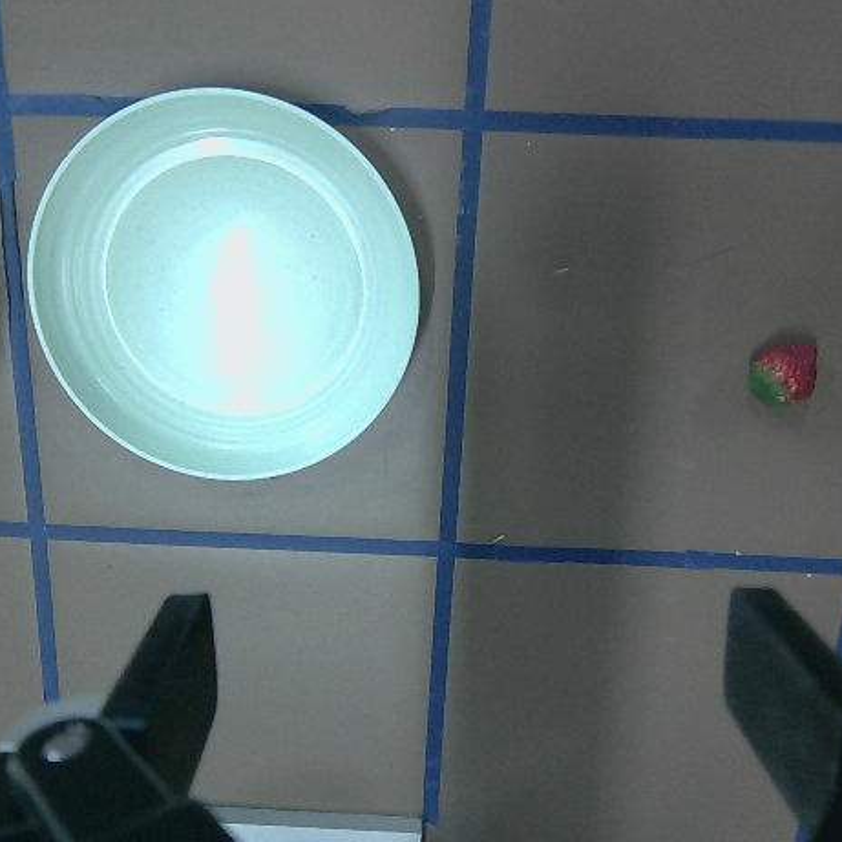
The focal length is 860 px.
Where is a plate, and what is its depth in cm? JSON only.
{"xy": [223, 293], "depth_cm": 44.6}
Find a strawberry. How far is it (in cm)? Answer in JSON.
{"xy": [784, 371], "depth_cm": 43.0}
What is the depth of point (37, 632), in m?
0.52
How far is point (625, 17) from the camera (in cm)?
40.8
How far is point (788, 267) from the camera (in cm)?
44.1
